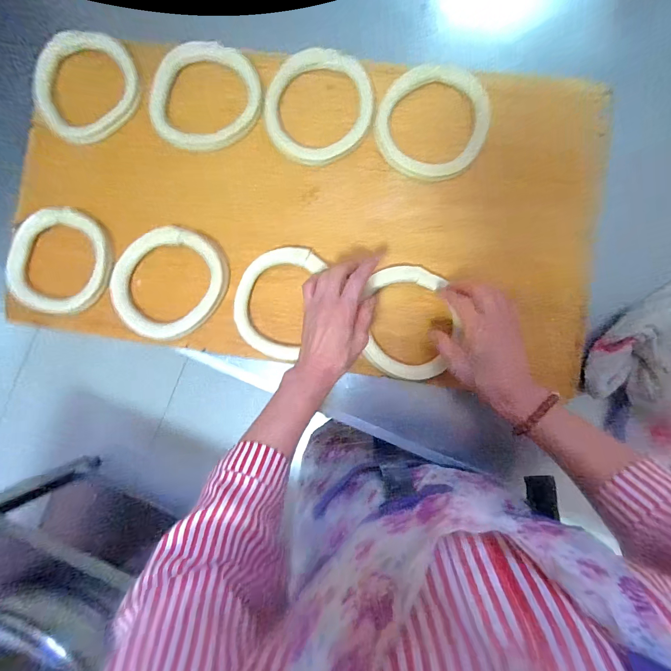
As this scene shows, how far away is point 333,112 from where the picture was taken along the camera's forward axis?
468mm

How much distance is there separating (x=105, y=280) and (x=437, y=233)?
46.9 cm

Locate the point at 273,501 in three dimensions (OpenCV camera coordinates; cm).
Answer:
(-5.6, 15.0, 31.0)

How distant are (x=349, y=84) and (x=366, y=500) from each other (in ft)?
1.737

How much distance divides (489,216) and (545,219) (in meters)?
0.067

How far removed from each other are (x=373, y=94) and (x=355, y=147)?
7.2 cm

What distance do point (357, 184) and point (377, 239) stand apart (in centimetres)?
8.0

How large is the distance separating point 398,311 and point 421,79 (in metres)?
0.301

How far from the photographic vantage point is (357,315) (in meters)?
0.386

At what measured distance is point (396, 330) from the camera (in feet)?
1.514

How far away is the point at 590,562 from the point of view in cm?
20.0

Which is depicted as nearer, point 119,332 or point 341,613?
point 341,613

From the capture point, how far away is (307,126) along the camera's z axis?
0.474 metres

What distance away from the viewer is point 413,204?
0.461m

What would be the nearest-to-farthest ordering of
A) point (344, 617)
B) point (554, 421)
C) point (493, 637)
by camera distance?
point (493, 637), point (344, 617), point (554, 421)

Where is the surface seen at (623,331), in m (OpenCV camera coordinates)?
(0.355, -0.005, 0.423)

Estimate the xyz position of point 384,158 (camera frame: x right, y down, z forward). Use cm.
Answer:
(6.6, -23.7, 45.9)

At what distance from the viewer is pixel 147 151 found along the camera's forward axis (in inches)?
18.95

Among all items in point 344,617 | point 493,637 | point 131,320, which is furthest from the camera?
point 131,320

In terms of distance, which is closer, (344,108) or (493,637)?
(493,637)

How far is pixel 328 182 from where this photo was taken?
46.6 centimetres

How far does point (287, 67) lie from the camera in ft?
1.492
